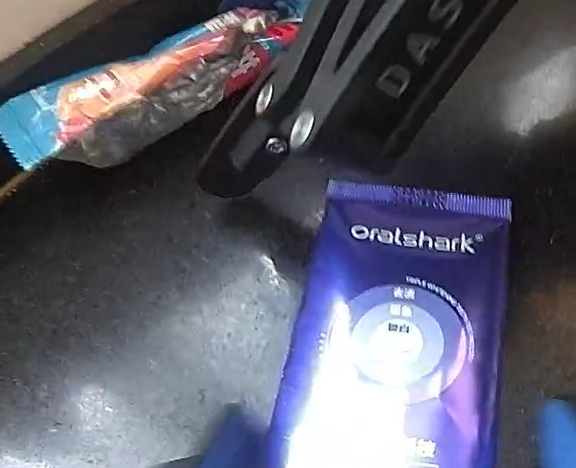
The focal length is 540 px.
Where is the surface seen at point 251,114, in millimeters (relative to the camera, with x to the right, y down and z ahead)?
(-10, -32, 141)

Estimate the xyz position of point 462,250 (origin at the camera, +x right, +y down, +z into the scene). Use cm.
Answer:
(4.1, 0.4, 12.3)

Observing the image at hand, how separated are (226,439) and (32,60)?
164 millimetres

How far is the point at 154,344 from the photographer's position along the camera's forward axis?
0.14 m

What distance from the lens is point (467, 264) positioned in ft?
0.40

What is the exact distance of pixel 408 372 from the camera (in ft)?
0.36

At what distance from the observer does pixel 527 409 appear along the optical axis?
11.1cm

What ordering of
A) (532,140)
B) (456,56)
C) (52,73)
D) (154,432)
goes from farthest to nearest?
(52,73)
(532,140)
(154,432)
(456,56)

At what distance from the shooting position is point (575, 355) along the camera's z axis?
0.380 ft

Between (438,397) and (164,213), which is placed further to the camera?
(164,213)

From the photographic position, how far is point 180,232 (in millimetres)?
162

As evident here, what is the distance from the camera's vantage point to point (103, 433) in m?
0.13

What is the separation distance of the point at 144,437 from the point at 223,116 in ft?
0.37

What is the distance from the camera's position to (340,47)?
0.342ft

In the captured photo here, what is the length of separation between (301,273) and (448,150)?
62mm

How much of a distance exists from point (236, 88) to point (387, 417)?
12.8 cm

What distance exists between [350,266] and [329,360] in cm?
2.4

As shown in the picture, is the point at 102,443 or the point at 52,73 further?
the point at 52,73

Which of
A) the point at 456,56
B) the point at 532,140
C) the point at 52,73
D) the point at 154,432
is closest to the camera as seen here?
the point at 456,56

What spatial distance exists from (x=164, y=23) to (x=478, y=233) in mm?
158

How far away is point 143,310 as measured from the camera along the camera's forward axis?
0.488 feet

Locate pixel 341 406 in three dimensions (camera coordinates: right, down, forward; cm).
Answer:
(1.1, 3.6, 10.8)

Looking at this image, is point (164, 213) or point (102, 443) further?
point (164, 213)
